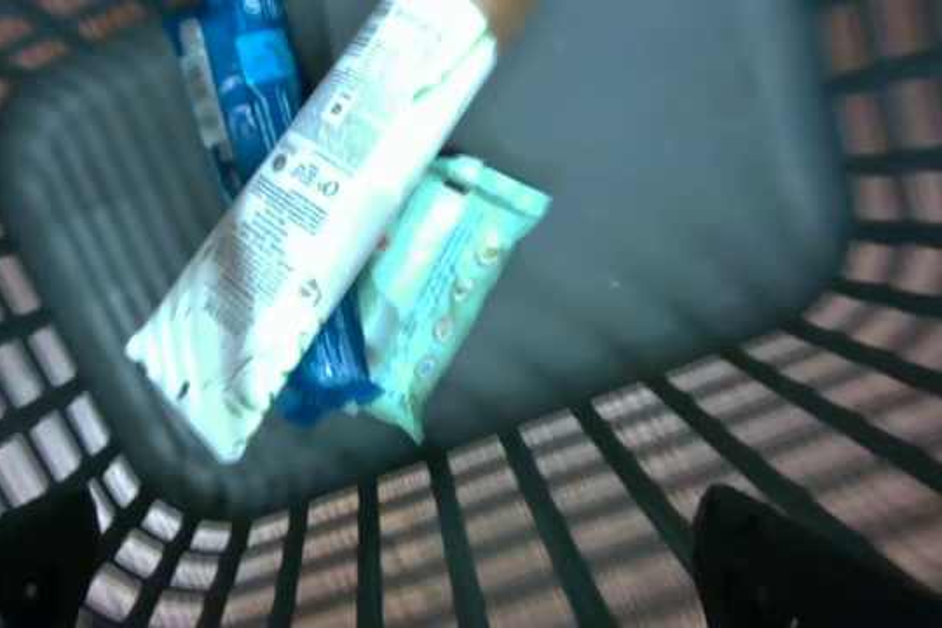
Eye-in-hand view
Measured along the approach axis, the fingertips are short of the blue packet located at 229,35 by 7 in.
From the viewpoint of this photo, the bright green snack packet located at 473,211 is 10 in away.
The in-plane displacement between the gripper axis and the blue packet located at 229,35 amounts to 2 in left and 3 in up.
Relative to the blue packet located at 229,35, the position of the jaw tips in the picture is lower.
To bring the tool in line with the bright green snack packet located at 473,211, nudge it right.
